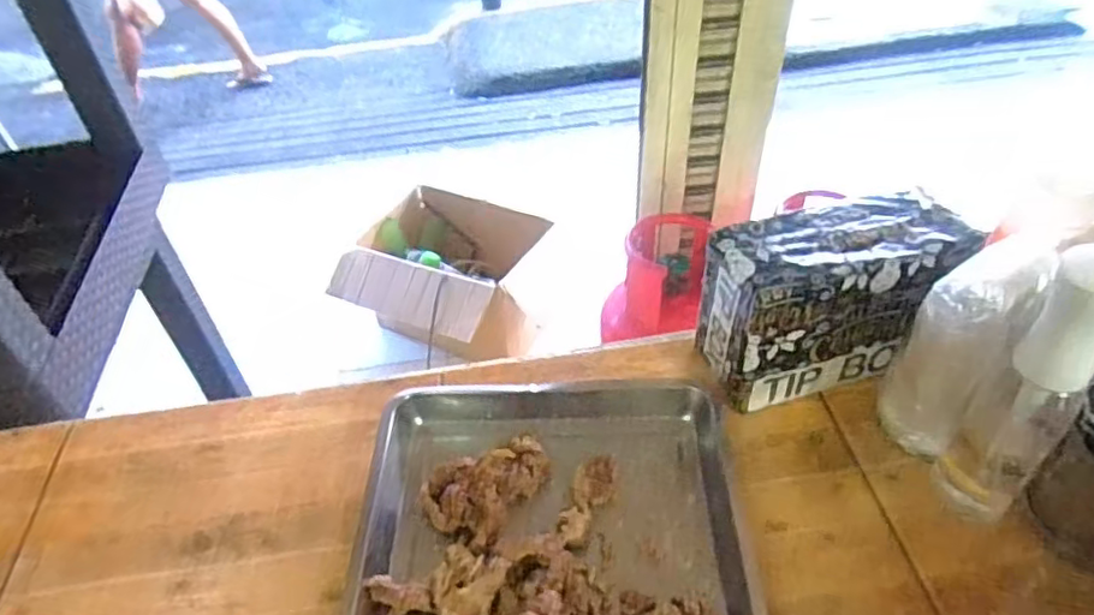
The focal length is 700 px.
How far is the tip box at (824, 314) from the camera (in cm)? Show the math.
Edges: (697, 327), (985, 244)
Real size ≈ 30.9 cm
Size in the image = √((985 − 697)² + (327 − 244)²) = 300 px
Depth = focal length × real size / size in the image = 700 × 30.9 / 300 = 72.1 cm
